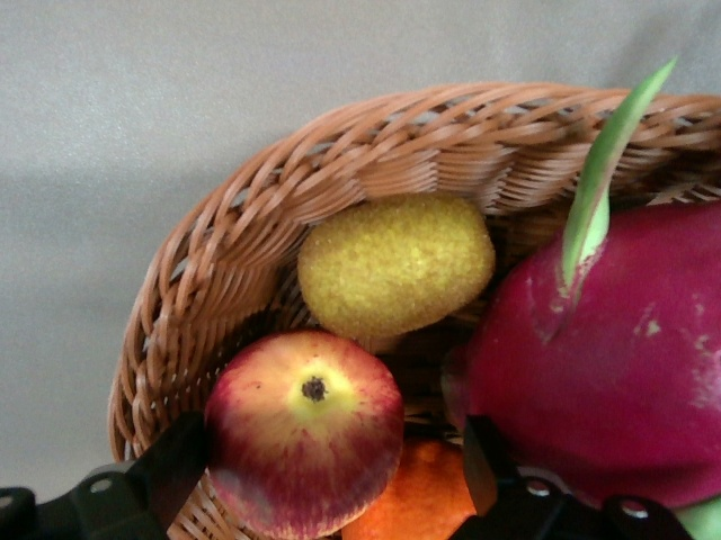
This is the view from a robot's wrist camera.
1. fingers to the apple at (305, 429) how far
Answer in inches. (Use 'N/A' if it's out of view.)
1.4 in.
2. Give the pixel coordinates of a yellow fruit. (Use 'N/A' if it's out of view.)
(393, 264)
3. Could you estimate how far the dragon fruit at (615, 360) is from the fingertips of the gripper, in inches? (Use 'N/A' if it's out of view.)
4.0 in.
